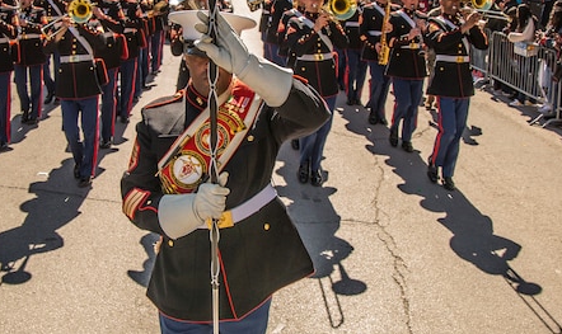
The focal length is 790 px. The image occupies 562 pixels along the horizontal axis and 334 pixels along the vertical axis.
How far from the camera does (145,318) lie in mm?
5421

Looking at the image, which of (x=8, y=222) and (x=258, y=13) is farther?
(x=258, y=13)

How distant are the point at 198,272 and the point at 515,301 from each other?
10.2 ft

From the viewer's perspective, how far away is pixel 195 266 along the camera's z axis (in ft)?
11.8

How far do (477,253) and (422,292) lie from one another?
1062 mm

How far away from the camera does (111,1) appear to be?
1146 cm

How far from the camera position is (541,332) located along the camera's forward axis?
5426 mm

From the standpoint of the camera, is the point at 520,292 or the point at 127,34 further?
the point at 127,34

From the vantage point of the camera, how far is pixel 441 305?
18.9 feet

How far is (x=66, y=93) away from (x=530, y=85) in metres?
8.27

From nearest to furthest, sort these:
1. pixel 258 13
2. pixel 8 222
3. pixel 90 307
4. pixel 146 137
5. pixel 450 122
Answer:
pixel 146 137, pixel 90 307, pixel 8 222, pixel 450 122, pixel 258 13

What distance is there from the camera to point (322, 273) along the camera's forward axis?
630 centimetres

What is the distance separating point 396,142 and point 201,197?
7.72 m

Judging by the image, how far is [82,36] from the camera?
28.8ft

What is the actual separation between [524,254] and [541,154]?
12.7ft

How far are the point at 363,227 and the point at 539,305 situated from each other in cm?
197

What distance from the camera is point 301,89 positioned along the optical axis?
3.50m

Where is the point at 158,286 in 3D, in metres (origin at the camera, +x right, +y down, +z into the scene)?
(-0.57, 0.55, 3.68)

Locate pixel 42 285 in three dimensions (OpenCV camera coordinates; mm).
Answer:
(-1803, 892, 5899)

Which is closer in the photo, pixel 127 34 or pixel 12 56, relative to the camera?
pixel 12 56

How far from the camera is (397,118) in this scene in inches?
417

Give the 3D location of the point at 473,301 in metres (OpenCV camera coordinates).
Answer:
(1.35, 0.95, 5.86)

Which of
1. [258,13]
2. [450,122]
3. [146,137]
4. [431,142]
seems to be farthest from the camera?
[258,13]
